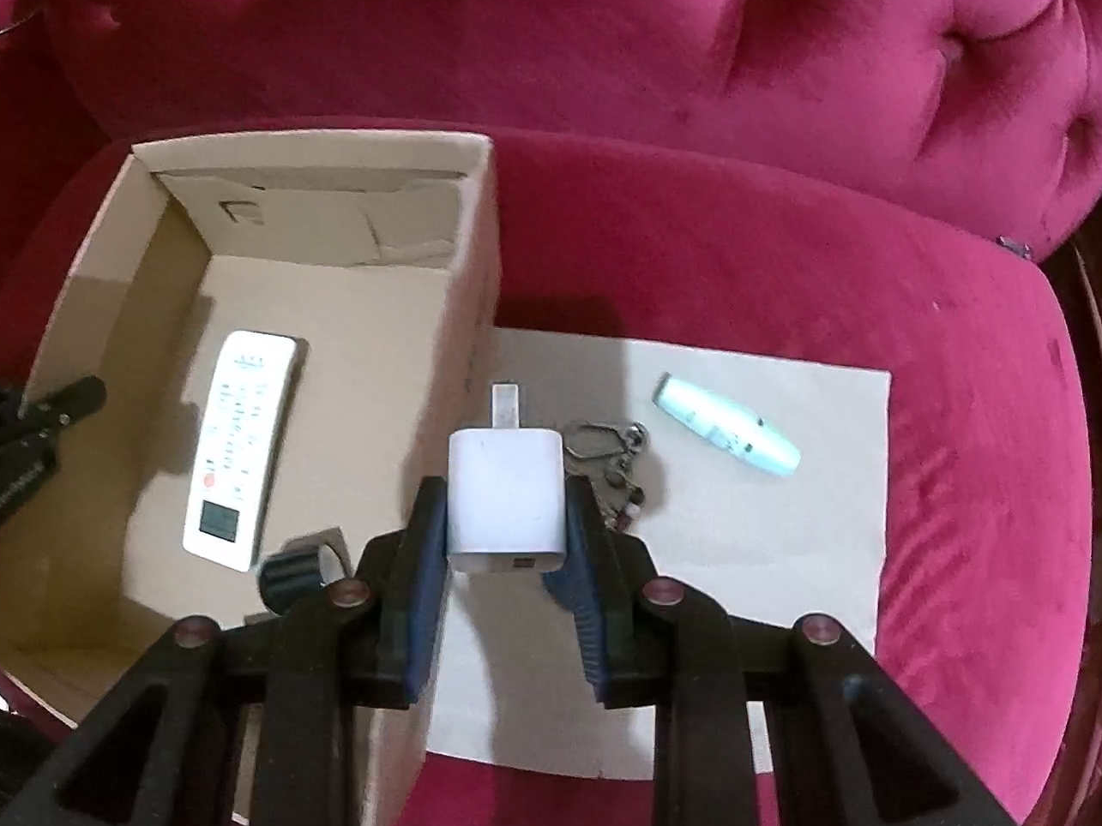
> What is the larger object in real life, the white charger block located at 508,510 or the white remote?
the white remote
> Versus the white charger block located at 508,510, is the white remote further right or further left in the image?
left
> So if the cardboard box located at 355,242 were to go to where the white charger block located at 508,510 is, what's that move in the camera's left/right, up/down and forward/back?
0.091 metres to the right, 0.099 metres down, 0.194 metres back
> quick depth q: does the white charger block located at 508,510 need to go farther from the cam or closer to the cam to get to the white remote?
farther
